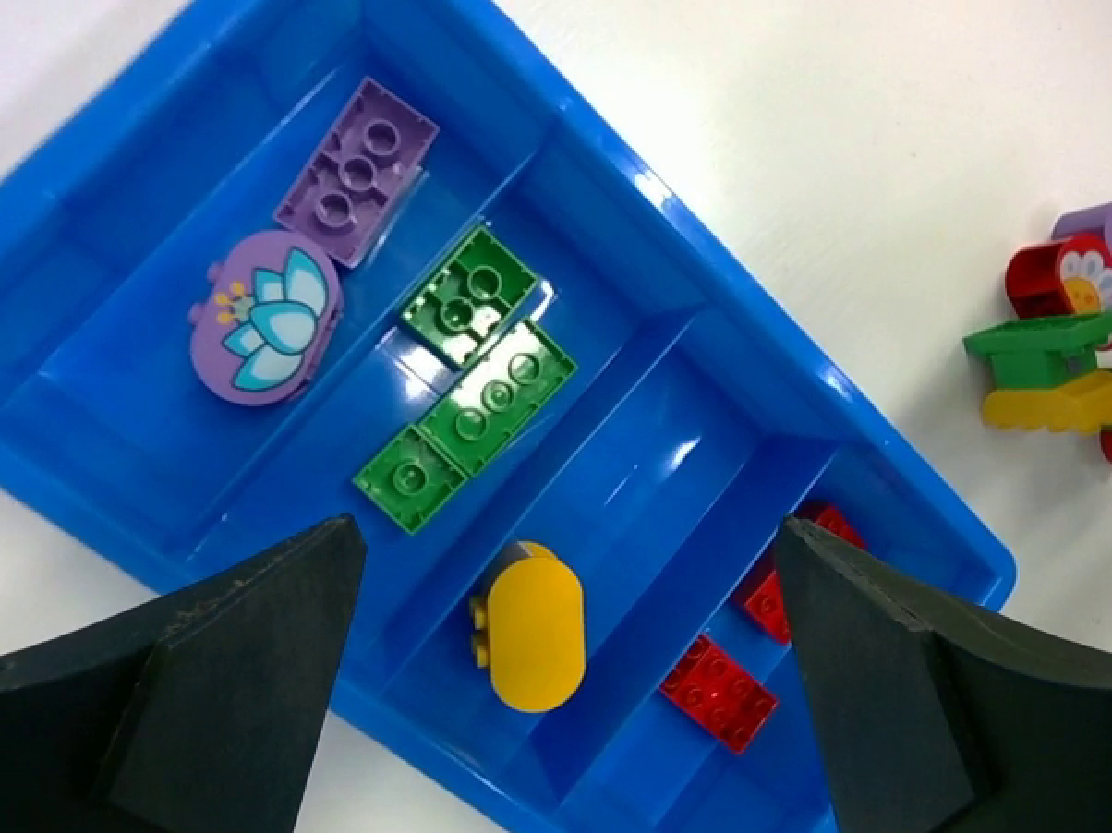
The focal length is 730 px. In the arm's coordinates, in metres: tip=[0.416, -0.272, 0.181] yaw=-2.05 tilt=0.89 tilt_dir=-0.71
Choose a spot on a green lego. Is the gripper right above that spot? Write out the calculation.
Green lego: at (409, 479)
Spot straight below the gripper: (477, 483)
Gap right in the image ≈ -0.029 m
Gap up in the image ≈ 0.003 m
Image right, in the arm's axes = (cos(yaw), sin(yaw)) = (cos(-2.05), sin(-2.05)) = (-0.461, -0.887)
Image up, in the arm's axes = (-sin(yaw), cos(yaw)) = (0.887, -0.461)
Move = gap right × image right + gap up × image up = -0.029 × (-0.461, -0.887) + 0.003 × (0.887, -0.461) = (0.016, 0.024) m
Goal = tip + move = (0.416, -0.272) + (0.016, 0.024) = (0.432, -0.248) m
Distance to move = √(0.016² + 0.024²) = 0.029 m
Lined up (within 0.02 m)? 0.029 ≥ 0.02, so no
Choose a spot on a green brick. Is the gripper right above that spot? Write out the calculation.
Green brick: at (473, 423)
Spot straight below the gripper: (477, 483)
Gap right in the image ≈ -0.003 m
Gap up in the image ≈ 0.025 m
Image right, in the arm's axes = (cos(yaw), sin(yaw)) = (cos(-2.05), sin(-2.05)) = (-0.461, -0.887)
Image up, in the arm's axes = (-sin(yaw), cos(yaw)) = (0.887, -0.461)
Move = gap right × image right + gap up × image up = -0.003 × (-0.461, -0.887) + 0.025 × (0.887, -0.461) = (0.024, -0.009) m
Goal = tip + move = (0.416, -0.272) + (0.024, -0.009) = (0.440, -0.281) m
Distance to move = √(0.024² + (-0.009)²) = 0.026 m
Lined up (within 0.02 m)? 0.026 ≥ 0.02, so no
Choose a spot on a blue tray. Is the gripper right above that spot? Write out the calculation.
Blue tray: at (704, 416)
Spot straight below the gripper: (477, 483)
Gap right in the image ≈ 0.105 m
Gap up in the image ≈ 0.028 m
Image right, in the arm's axes = (cos(yaw), sin(yaw)) = (cos(-2.05), sin(-2.05)) = (-0.461, -0.887)
Image up, in the arm's axes = (-sin(yaw), cos(yaw)) = (0.887, -0.461)
Move = gap right × image right + gap up × image up = 0.105 × (-0.461, -0.887) + 0.028 × (0.887, -0.461) = (-0.024, -0.106) m
Goal = tip + move = (0.416, -0.272) + (-0.024, -0.106) = (0.392, -0.378) m
Distance to move = √((-0.024)² + (-0.106)²) = 0.109 m
Lined up (within 0.02 m)? 0.109 ≥ 0.02, so no
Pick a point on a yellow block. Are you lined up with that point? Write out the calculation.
Yellow block: at (1094, 401)
Spot straight below the gripper: (477, 483)
Gap right in the image ≈ 0.279 m
Gap up in the image ≈ 0.033 m
Image right, in the arm's axes = (cos(yaw), sin(yaw)) = (cos(-2.05), sin(-2.05)) = (-0.461, -0.887)
Image up, in the arm's axes = (-sin(yaw), cos(yaw)) = (0.887, -0.461)
Move = gap right × image right + gap up × image up = 0.279 × (-0.461, -0.887) + 0.033 × (0.887, -0.461) = (-0.099, -0.263) m
Goal = tip + move = (0.416, -0.272) + (-0.099, -0.263) = (0.317, -0.535) m
Distance to move = √((-0.099)² + (-0.263)²) = 0.281 m
Lined up (within 0.02 m)? 0.281 ≥ 0.02, so no
